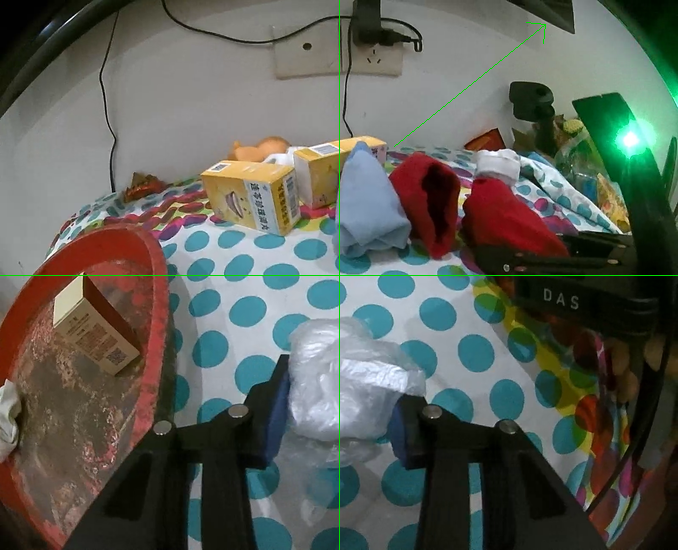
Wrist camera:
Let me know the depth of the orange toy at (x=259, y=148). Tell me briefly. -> Somewhere near 0.252 meters.
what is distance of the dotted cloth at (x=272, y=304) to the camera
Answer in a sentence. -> It's roughly 0.161 meters from the lens.
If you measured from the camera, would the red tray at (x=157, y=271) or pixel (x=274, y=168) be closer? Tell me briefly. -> Closer: the red tray at (x=157, y=271)
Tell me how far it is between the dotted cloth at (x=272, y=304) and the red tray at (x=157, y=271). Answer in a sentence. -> The distance is about 0.077 meters.
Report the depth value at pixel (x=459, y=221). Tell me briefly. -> Looks like 0.214 meters.
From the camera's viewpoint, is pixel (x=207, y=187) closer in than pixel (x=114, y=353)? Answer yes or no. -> no
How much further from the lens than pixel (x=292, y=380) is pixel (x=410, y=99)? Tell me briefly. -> Something like 0.195 meters.
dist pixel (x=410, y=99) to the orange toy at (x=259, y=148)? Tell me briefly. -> Around 0.237 meters.
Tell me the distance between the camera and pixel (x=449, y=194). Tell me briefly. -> 0.155 meters, roughly.
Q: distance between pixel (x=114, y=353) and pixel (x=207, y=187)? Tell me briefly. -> Just about 0.160 meters.
